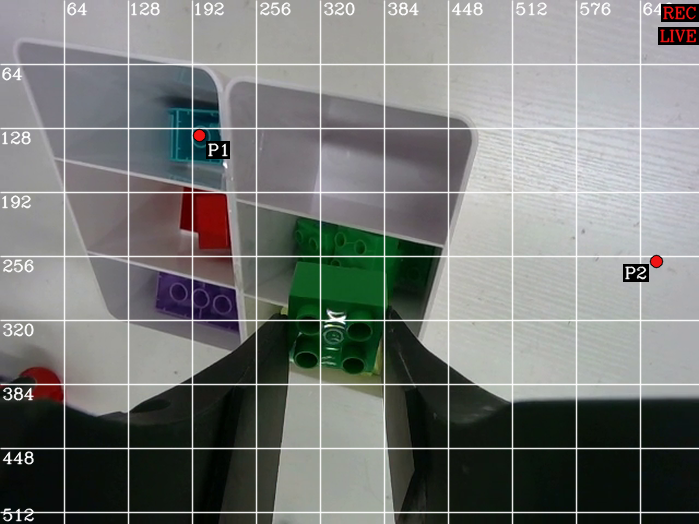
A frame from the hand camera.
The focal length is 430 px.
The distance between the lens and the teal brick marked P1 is 267 mm.
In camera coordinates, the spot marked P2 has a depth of 262 mm.
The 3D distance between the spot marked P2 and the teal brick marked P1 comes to 293 mm.
